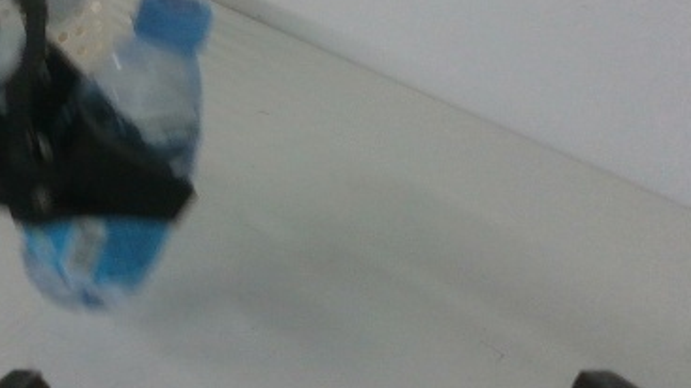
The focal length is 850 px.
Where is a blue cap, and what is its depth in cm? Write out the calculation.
Pixel: (176, 12)
Edge pixels: (139, 7), (208, 30)
Apparent span = sqrt((208 - 139)^2 + (30 - 7)^2) = 73 px
Physical span ≈ 3.0 cm
Distance from the camera = focal length * physical span / apparent span = 850 * 3.0 / 73 = 34.9 cm
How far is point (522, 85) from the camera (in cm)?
62.2
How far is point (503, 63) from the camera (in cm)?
62.4
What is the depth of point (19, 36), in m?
0.317
